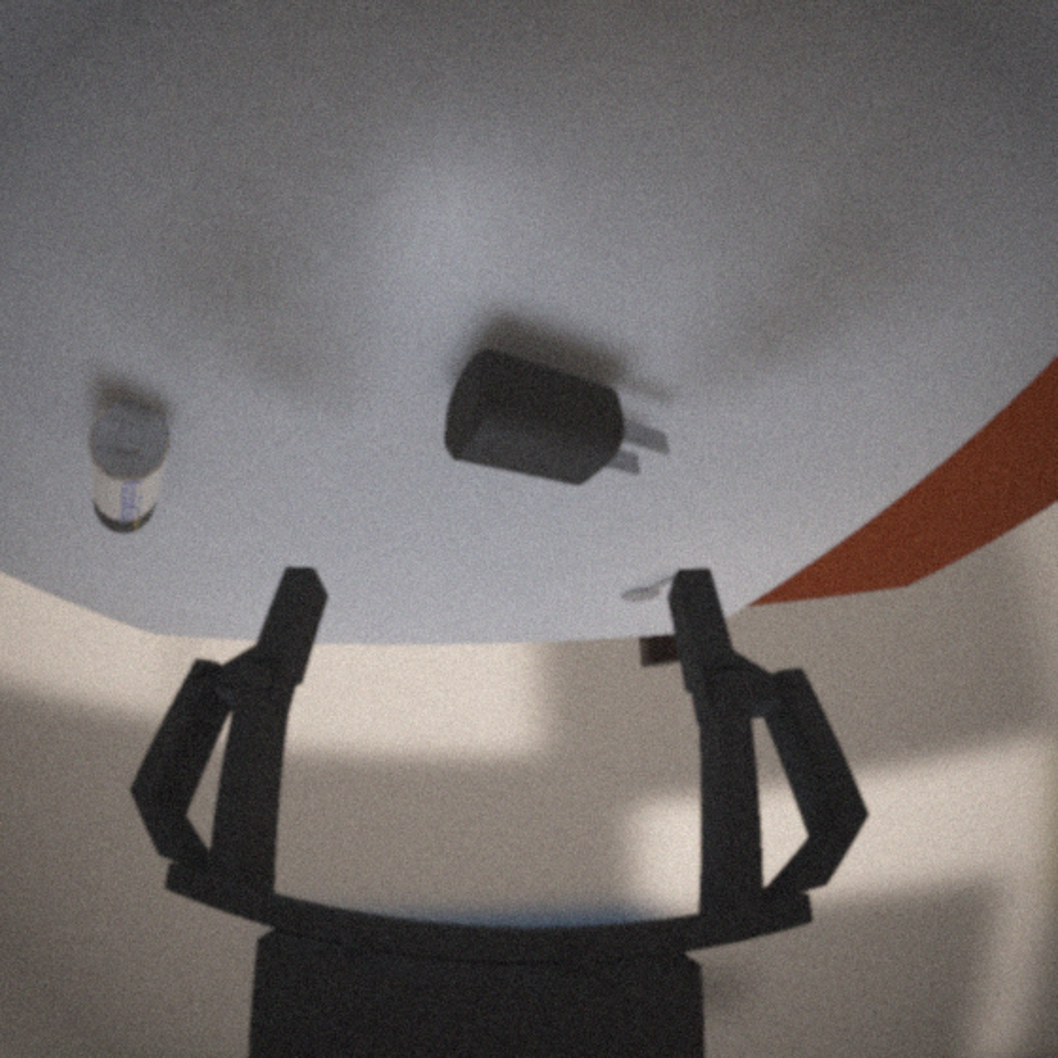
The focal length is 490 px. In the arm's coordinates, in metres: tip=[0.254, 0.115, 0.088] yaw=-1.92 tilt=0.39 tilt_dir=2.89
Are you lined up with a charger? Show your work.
Charger: at (541, 422)
Spot straight below the gripper: (491, 423)
Gap right in the picture ~ 0.013 m
Gap up in the picture ~ 0.028 m
Picture right, in the arm's axes = (cos(yaw), sin(yaw)) = (cos(-1.92), sin(-1.92)) = (-0.342, -0.940)
Picture up, in the arm's axes = (-sin(yaw), cos(yaw)) = (0.940, -0.342)
Move = gap right * picture right + gap up * picture up = 0.013 * (-0.342, -0.940) + 0.028 * (0.940, -0.342) = (0.022, -0.022) m
Goal = tip + move = (0.254, 0.115) + (0.022, -0.022) = (0.276, 0.093) m
Distance to move = sqrt(0.022**2 + (-0.022)**2) = 0.031 m
Lined up (within 0.02 m)? 0.031 >= 0.02, so no
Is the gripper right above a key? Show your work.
Key: at (645, 592)
Spot straight below the gripper: (491, 423)
Gap right in the picture ~ 0.085 m
Gap up in the picture ~ -0.184 m
Picture right, in the arm's axes = (cos(yaw), sin(yaw)) = (cos(-1.92), sin(-1.92)) = (-0.342, -0.940)
Picture up, in the arm's axes = (-sin(yaw), cos(yaw)) = (0.940, -0.342)
Move = gap right * picture right + gap up * picture up = 0.085 * (-0.342, -0.940) + (-0.184) * (0.940, -0.342) = (-0.202, -0.017) m
Goal = tip + move = (0.254, 0.115) + (-0.202, -0.017) = (0.052, 0.098) m
Distance to move = sqrt((-0.202)**2 + (-0.017)**2) = 0.203 m
Lined up (within 0.02 m)? 0.203 >= 0.02, so no
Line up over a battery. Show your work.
Battery: at (127, 463)
Spot straight below the gripper: (491, 423)
Gap right in the picture ~ -0.100 m
Gap up in the picture ~ 0.027 m (measured in the arm's xy plane; from this camera angle, the point appears below the landing spot)
Picture right, in the arm's axes = (cos(yaw), sin(yaw)) = (cos(-1.92), sin(-1.92)) = (-0.342, -0.940)
Picture up, in the arm's axes = (-sin(yaw), cos(yaw)) = (0.940, -0.342)
Move = gap right * picture right + gap up * picture up = -0.100 * (-0.342, -0.940) + 0.027 * (0.940, -0.342) = (0.060, 0.085) m
Goal = tip + move = (0.254, 0.115) + (0.060, 0.085) = (0.314, 0.200) m
Distance to move = sqrt(0.060**2 + 0.085**2) = 0.104 m
Lined up before moving (within 0.02 m)? 0.104 >= 0.02, so no
